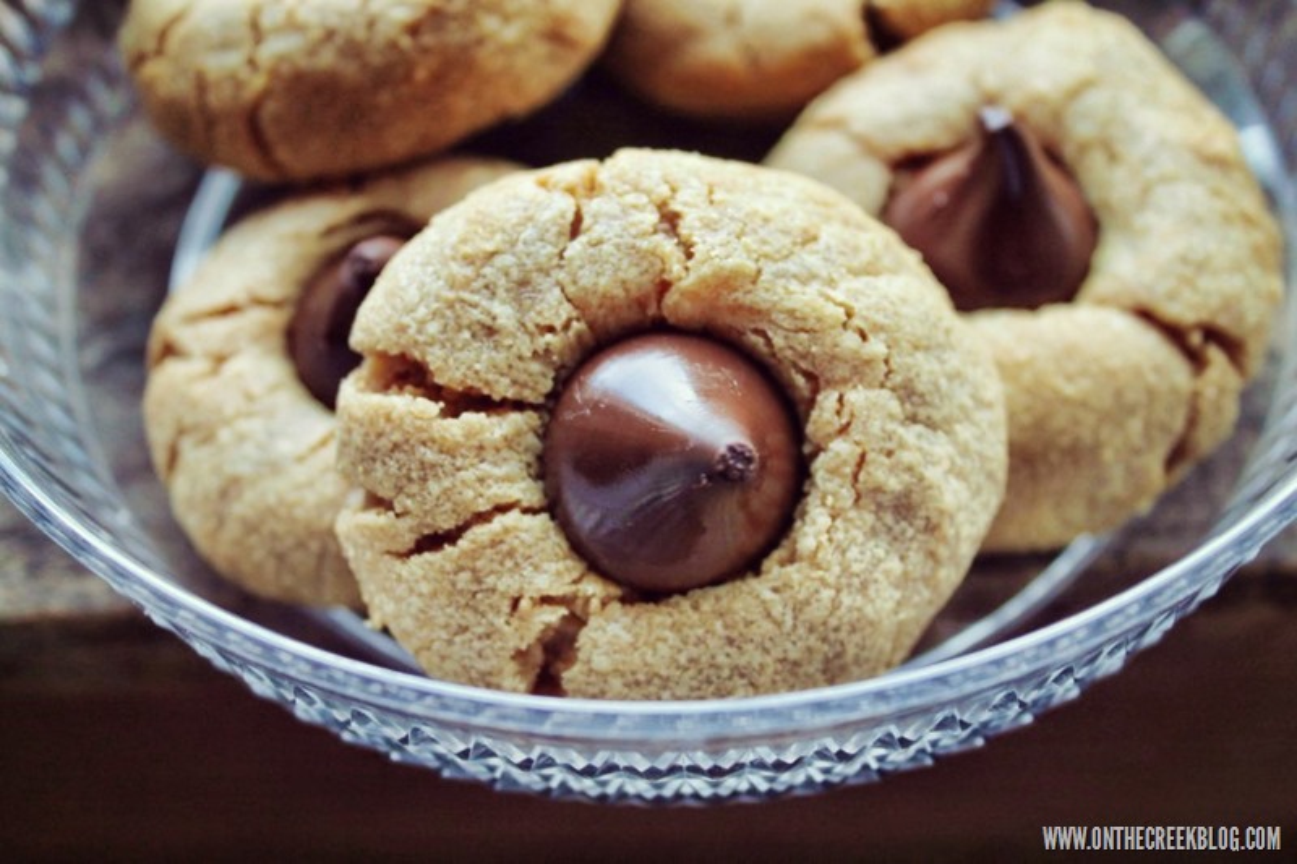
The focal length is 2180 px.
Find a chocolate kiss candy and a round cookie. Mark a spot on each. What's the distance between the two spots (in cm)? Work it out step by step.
Chocolate kiss candy: at (672, 462), depth ≈ 18.0 cm
Round cookie: at (615, 287), depth ≈ 19.1 cm
Offset across the image ≈ 1.6 cm
Depth offset = 19.1 - 18.0 = 1.1 cm
Total distance = √(offset across the image² + depth offset²) = √(1.6² + 1.1²) = 1.9 cm
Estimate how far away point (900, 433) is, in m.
0.189
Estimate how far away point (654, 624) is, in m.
0.188
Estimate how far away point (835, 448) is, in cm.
18.9
